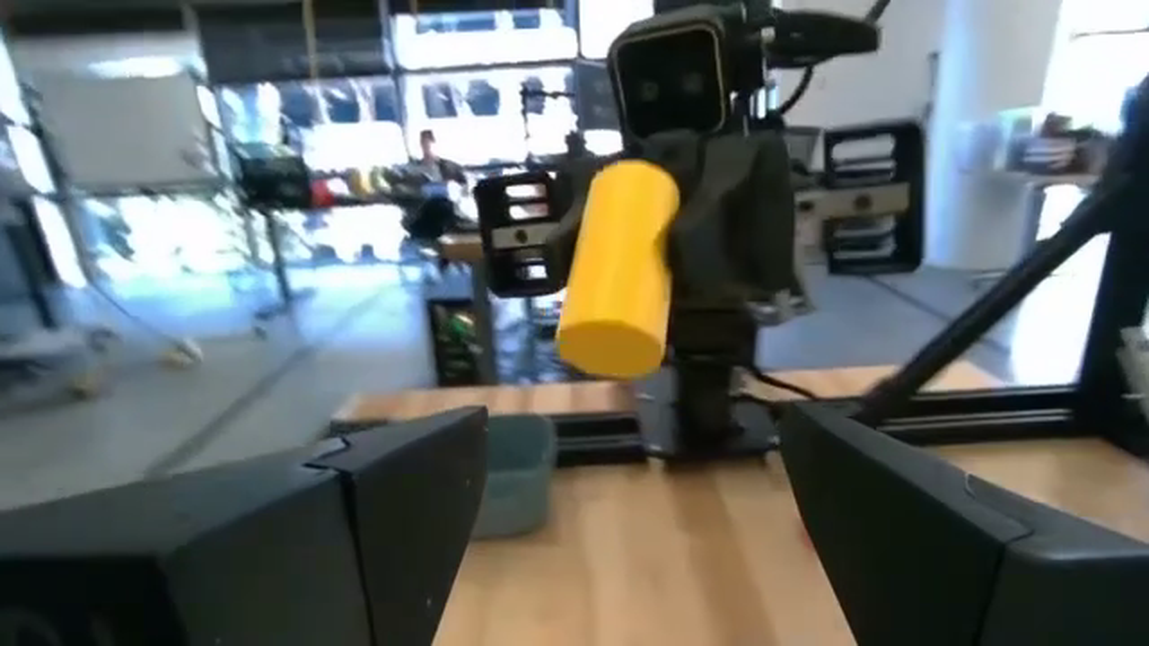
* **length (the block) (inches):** 3
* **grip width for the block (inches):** 1
